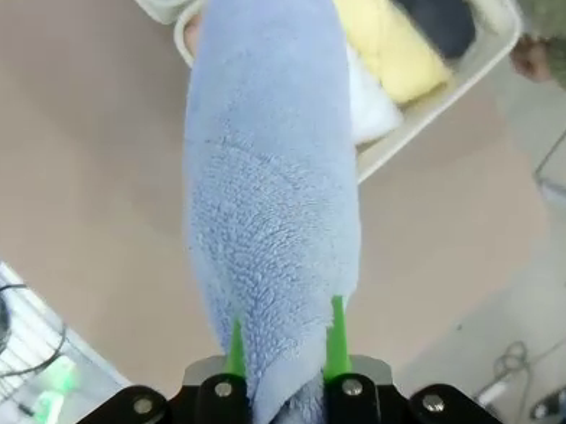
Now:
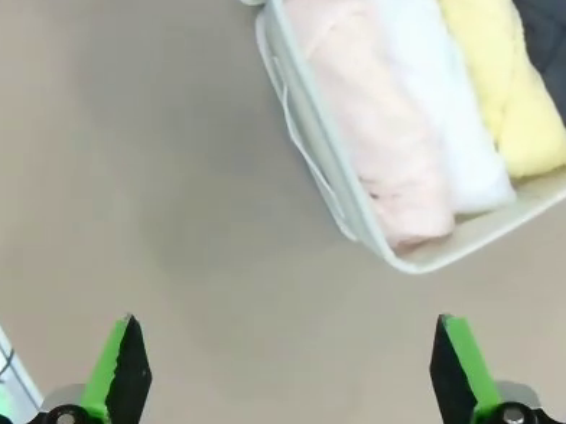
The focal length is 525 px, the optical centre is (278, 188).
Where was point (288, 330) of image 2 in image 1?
hidden
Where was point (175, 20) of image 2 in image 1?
[114, 51]
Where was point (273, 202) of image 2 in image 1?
hidden
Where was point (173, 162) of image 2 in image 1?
[145, 156]
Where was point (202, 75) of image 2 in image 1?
[147, 86]
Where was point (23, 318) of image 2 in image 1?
[69, 300]
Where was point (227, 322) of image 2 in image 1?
hidden
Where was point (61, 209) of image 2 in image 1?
[74, 214]
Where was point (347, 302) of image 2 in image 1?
hidden
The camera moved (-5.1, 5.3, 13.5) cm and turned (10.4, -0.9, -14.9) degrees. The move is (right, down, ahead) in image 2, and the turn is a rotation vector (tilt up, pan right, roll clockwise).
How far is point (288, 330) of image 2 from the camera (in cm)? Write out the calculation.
Match in image 1: hidden, so can't triangulate
Estimated depth ≈ 46.9 cm
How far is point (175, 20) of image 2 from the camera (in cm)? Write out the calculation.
Match in image 1: (114, 51)
Lens distortion: too large to triangulate
Estimated depth ≈ 42.3 cm
